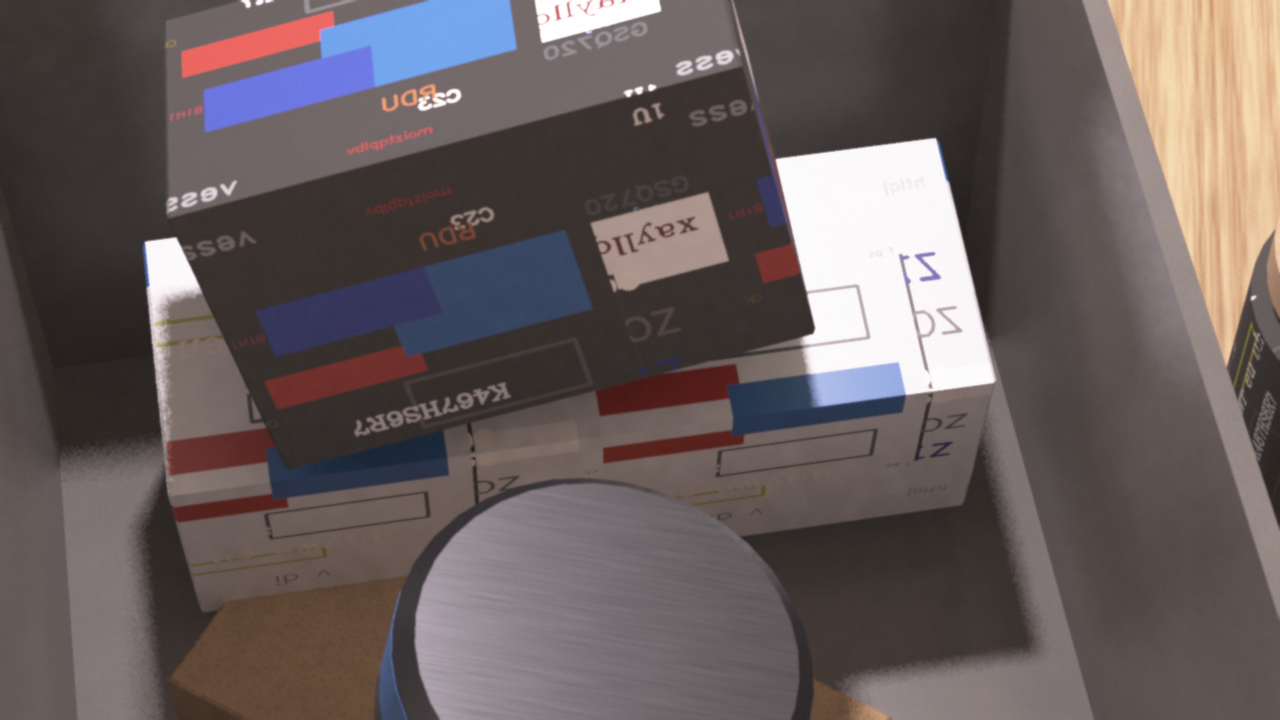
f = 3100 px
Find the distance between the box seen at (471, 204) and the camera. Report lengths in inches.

approximately 25.2 inches

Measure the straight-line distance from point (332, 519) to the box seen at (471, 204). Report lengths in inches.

approximately 4.8 inches

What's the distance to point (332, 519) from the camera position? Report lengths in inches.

approximately 28.8 inches

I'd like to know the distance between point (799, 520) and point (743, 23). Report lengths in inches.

approximately 4.9 inches

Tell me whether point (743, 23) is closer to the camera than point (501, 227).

nope

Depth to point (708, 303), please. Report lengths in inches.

approximately 26.3 inches

